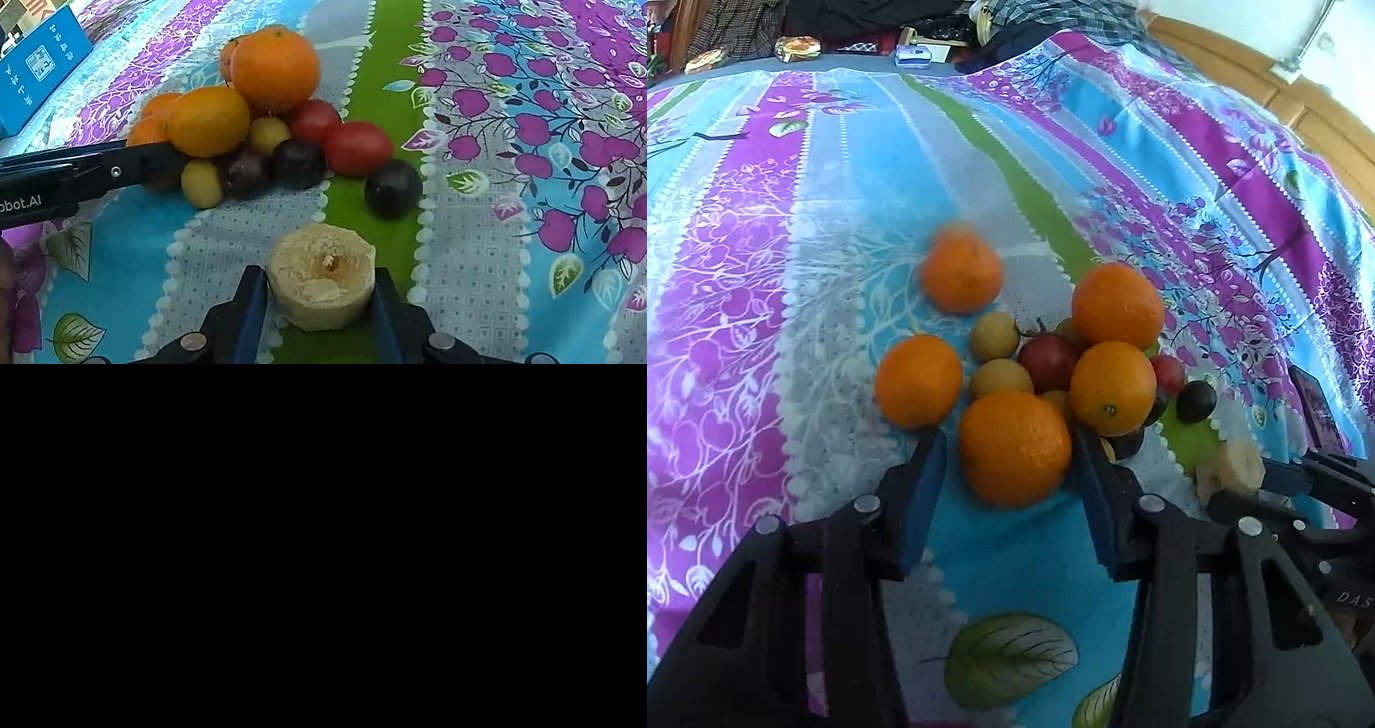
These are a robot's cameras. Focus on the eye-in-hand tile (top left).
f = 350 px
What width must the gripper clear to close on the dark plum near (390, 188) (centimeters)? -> Probably around 2.7cm.
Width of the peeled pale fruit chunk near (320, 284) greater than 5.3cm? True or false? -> False
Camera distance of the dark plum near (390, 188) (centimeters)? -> The dark plum near (390, 188) sits about 13.9cm away.
